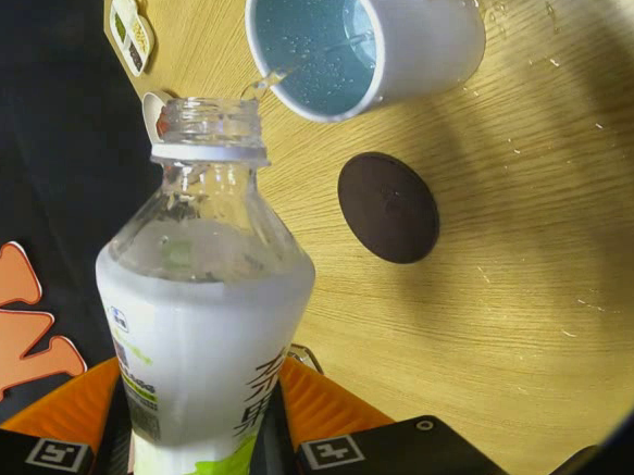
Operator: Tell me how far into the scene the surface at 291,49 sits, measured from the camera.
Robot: ~153 millimetres
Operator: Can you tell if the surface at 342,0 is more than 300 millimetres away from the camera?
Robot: No
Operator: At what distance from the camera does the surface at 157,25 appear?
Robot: ~393 millimetres
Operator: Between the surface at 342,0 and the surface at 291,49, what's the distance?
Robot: ~46 millimetres
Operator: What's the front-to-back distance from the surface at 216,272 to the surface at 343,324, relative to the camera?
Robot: ~377 millimetres
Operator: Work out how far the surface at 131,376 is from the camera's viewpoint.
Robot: ~90 millimetres
